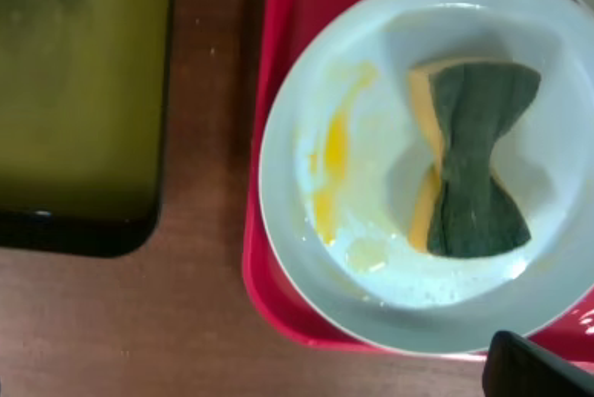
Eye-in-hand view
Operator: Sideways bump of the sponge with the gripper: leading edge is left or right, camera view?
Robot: right
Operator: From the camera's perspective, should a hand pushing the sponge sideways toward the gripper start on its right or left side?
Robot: right
